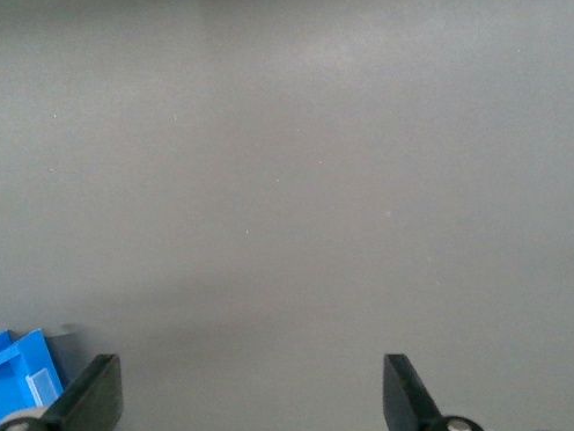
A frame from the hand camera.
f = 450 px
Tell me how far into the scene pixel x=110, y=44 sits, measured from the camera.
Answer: 558 mm
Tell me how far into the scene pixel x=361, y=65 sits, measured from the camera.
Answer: 572 mm
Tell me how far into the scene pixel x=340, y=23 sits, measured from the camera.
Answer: 561 mm
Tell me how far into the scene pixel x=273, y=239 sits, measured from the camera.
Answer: 612 mm
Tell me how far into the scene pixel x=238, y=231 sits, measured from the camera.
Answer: 608 mm
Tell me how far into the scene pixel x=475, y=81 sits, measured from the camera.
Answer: 580 mm
